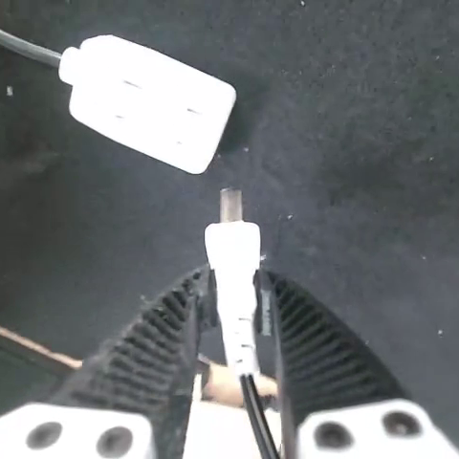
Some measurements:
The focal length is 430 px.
For the white two-prong plug located at 234,251 to get to the white outlet socket located at 146,100, it must be dragged across the image to the left.
The way the white two-prong plug located at 234,251 must go, vertically in the frame, to land at the white outlet socket located at 146,100 is up.
